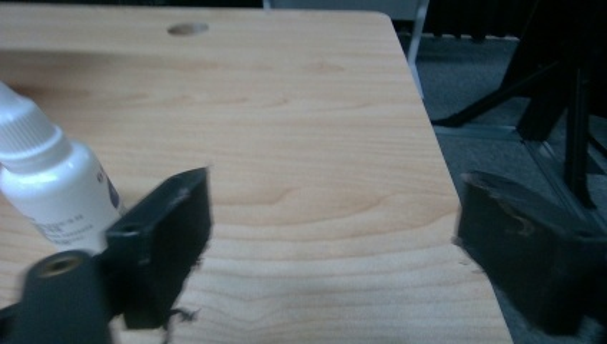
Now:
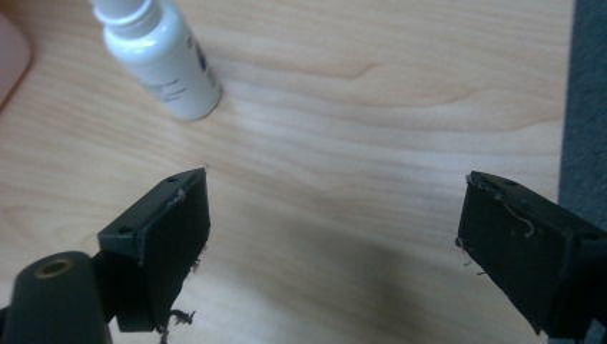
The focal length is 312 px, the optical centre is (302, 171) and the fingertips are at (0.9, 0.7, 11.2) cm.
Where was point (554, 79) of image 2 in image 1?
[442, 180]
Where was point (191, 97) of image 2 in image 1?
[98, 238]
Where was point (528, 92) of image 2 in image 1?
[427, 192]
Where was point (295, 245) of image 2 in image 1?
out of view
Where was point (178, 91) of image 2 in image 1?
[81, 229]
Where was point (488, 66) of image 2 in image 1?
[389, 178]
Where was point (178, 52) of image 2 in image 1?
[84, 186]
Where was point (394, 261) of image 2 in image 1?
out of view
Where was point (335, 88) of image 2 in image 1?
[257, 213]
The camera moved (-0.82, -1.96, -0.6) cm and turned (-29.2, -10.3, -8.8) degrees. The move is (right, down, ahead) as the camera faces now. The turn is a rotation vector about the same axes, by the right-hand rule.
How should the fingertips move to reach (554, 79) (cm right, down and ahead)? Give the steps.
Match in image 1: (442, 180)
Lens distortion: small
With the camera's turn undone = (442, 180) rotated by (29.2, 10.3, 8.8) degrees = (549, 33)
Shift in y = 33 - 79 = -46 px
Pixels from centre = 33 - 171 = -138 px
Depth = (focal length * move down - pixels from centre * move ahead) / shift = (312 * (-1.96) - (-138) * (-0.6)) / (-46) = (-611.52 - 82.8) / (-46) = -694.32 / (-46) = 15.1 cm
Right of the camera = (x - centre x) * depth / focal length = (554 - 302) * 15.1 / 312 = 12.2 cm
Down from the camera = (y - centre y) * depth / focal length = (79 - 171) * 15.1 / 312 = -4.5 cm
Offset = (right, down, depth) - fingertips = (12.2, -4.5, 15.1) - (0.9, 0.7, 11.2) = (11.3, -5.2, 3.9) cm
Between the fingers? no
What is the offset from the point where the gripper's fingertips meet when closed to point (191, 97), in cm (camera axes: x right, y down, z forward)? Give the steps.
Match in image 1: (98, 238)
Lens distortion: small
With the camera's turn undone = (98, 238) rotated by (29.2, 10.3, 8.8) degrees = (169, 50)
Shift in y = 50 - 97 = -47 px
Pixels from centre = 50 - 171 = -121 px
Depth = (focal length * move down - pixels from centre * move ahead) / shift = (312 * (-1.96) - (-121) * (-0.6)) / (-47) = (-611.52 - 72.6) / (-47) = -684.12 / (-47) = 14.6 cm
Right of the camera = (x - centre x) * depth / focal length = (191 - 302) * 14.6 / 312 = -5.2 cm
Down from the camera = (y - centre y) * depth / focal length = (97 - 171) * 14.6 / 312 = -3.5 cm
Offset = (right, down, depth) - fingertips = (-5.2, -3.5, 14.6) - (0.9, 0.7, 11.2) = (-6.1, -4.2, 3.4) cm
Between the fingers? no
